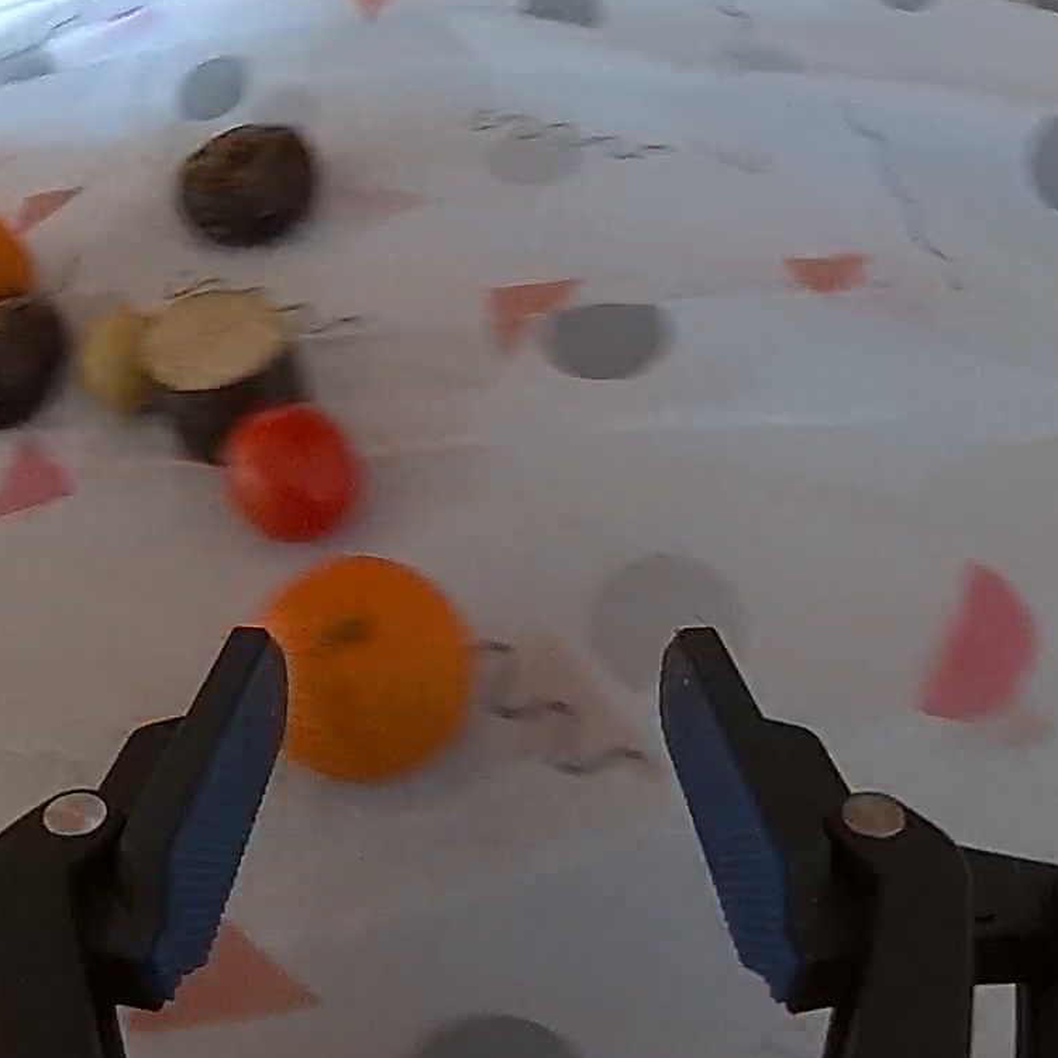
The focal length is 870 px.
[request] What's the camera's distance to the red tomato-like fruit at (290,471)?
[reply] About 17.2 cm from the camera.
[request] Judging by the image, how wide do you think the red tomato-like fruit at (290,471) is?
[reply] Roughly 2.7 cm.
